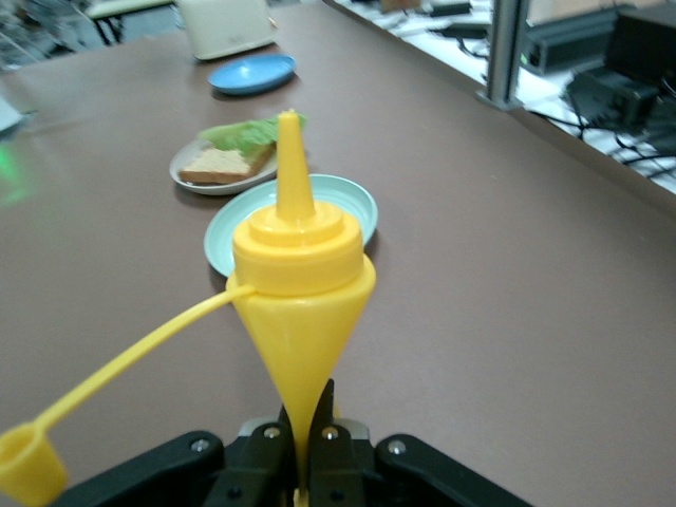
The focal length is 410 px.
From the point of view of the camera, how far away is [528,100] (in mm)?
667

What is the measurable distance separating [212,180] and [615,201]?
20.12 inches

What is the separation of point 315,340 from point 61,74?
5.055 feet

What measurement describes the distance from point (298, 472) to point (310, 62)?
3.289ft

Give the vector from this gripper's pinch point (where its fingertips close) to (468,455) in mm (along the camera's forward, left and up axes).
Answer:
(117, -99, -79)

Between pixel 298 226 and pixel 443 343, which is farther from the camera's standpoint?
pixel 443 343

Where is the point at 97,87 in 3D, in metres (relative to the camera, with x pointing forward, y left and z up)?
(1.095, 0.657, 0.455)

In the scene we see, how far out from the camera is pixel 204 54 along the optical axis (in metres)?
1.075

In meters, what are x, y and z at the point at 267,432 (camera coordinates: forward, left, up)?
(0.117, 0.021, -0.051)

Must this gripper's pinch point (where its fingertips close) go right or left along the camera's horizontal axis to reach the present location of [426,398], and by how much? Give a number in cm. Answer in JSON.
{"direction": "right", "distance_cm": 7.7}

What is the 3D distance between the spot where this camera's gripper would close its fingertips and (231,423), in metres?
0.192

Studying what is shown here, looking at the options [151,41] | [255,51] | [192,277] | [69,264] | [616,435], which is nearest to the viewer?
[616,435]

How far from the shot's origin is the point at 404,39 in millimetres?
1009

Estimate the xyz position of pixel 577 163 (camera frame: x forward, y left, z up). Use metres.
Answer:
(0.518, -0.302, 0.118)

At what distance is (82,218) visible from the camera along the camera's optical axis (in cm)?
59.4

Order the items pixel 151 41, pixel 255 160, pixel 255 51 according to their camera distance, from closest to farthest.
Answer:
pixel 255 160
pixel 255 51
pixel 151 41

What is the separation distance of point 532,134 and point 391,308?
377mm

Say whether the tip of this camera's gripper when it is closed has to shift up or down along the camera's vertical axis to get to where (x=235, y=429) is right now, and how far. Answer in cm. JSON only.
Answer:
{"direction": "down", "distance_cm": 7.7}

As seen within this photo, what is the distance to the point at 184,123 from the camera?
2.657 feet

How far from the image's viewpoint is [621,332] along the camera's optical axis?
333 millimetres

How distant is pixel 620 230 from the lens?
1.376 ft

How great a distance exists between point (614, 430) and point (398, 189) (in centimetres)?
34.4

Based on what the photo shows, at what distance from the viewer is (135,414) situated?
342mm

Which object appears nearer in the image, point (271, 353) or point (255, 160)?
point (271, 353)

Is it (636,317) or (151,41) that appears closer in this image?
(636,317)

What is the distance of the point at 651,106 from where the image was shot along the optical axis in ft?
1.725

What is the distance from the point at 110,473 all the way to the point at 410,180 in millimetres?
493
